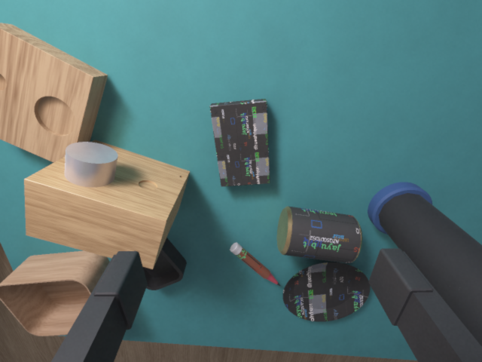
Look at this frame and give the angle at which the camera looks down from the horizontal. Around 63 degrees.
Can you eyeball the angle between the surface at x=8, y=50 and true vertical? Around 90 degrees.
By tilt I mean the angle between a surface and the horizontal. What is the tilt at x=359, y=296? Around 28 degrees.
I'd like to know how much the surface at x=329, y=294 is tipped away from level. Around 0 degrees.
